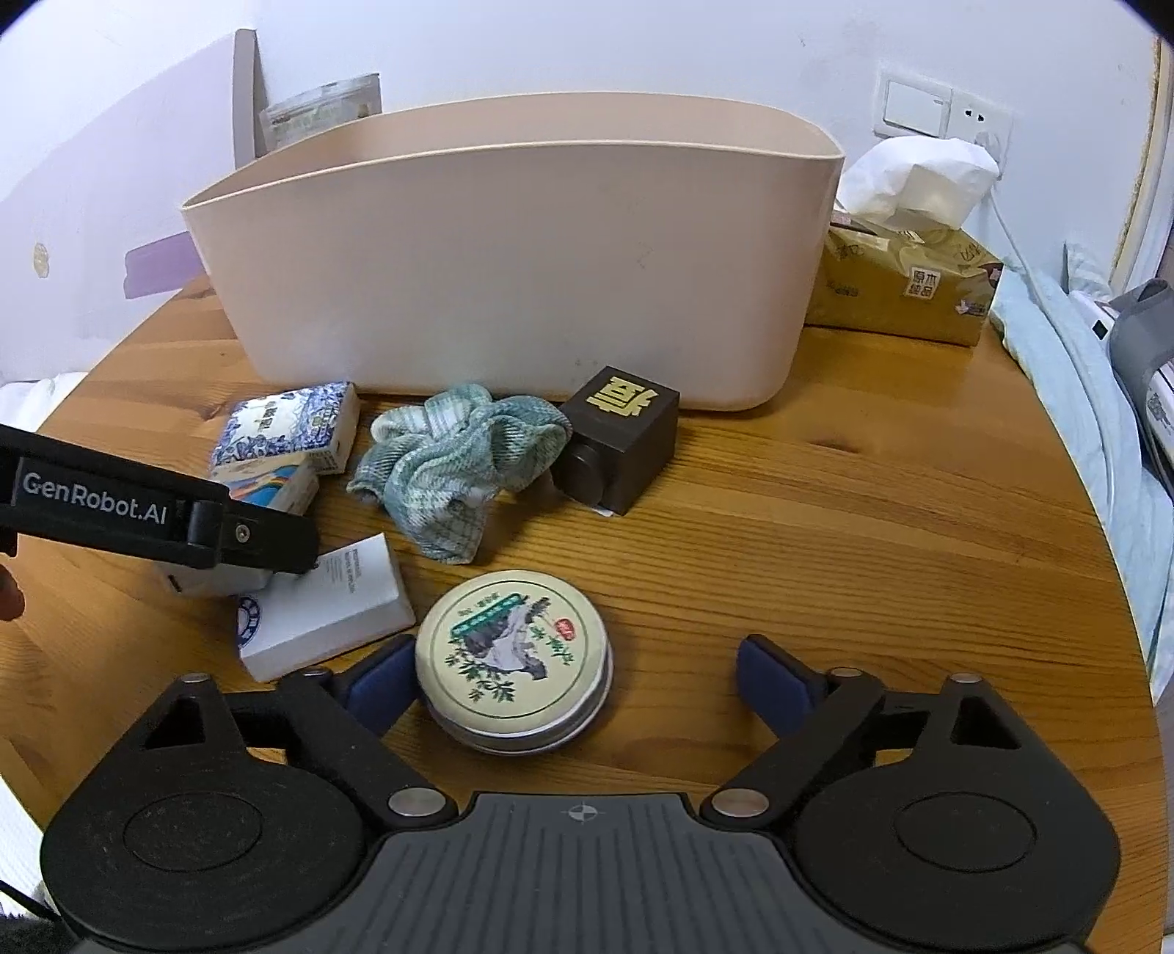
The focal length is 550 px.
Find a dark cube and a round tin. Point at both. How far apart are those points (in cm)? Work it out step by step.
Dark cube: at (621, 444), depth ≈ 17.7 cm
Round tin: at (513, 649), depth ≈ 12.6 cm
Difference in the image plane ≈ 6.2 cm
Depth difference = 17.7 - 12.6 = 5.1 cm
Distance = √(difference in the image plane² + depth difference²) = √(6.2² + 5.1²) = 8.0 cm
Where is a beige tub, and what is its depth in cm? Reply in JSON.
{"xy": [513, 271], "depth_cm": 17.8}
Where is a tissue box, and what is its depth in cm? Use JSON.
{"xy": [906, 282], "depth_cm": 24.8}
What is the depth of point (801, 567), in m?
0.180
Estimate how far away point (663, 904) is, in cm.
4.2
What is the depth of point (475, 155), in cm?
14.2
